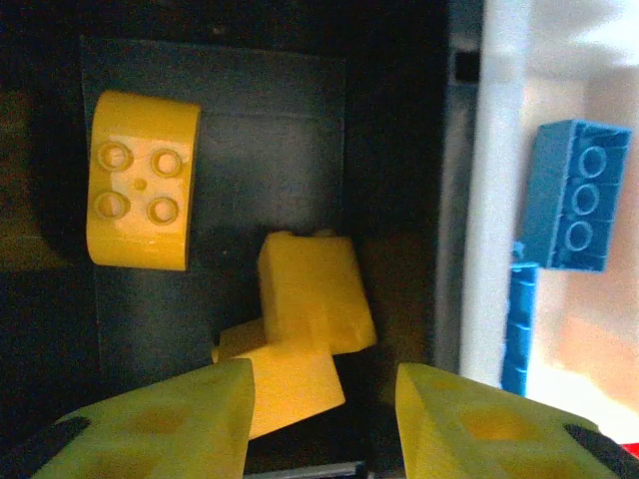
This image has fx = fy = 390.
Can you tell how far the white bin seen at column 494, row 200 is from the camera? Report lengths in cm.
It's about 9.4 centimeters away.
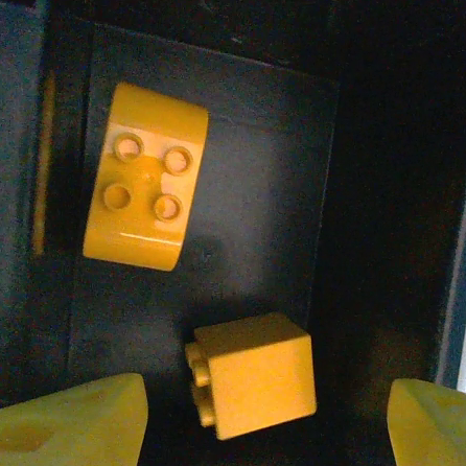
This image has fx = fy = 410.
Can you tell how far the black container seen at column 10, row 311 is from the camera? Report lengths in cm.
It's about 8.5 centimeters away.
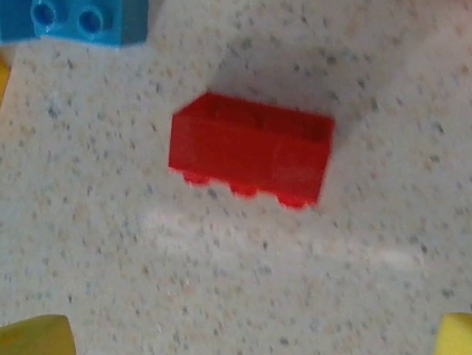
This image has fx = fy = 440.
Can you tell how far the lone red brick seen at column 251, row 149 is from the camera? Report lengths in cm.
It's about 12.8 centimeters away.
